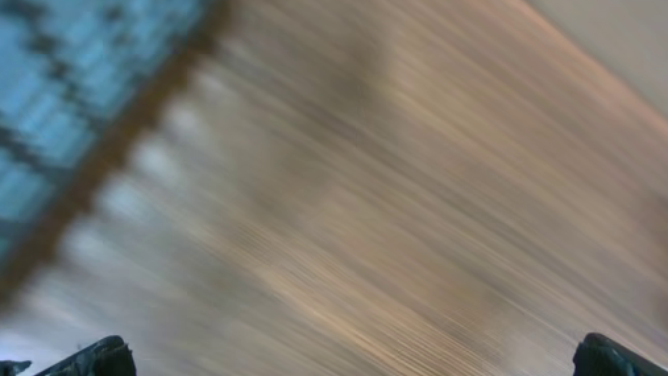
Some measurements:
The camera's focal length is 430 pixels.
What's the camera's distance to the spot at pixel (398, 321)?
Close to 32.4 centimeters.
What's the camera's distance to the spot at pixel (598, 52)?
Close to 43.9 centimeters.
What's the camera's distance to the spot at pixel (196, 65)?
Close to 34.3 centimeters.
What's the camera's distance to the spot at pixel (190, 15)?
Close to 31.9 centimeters.
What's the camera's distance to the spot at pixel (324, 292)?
Close to 31.7 centimeters.
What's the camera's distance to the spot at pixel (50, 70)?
Close to 18.7 centimeters.
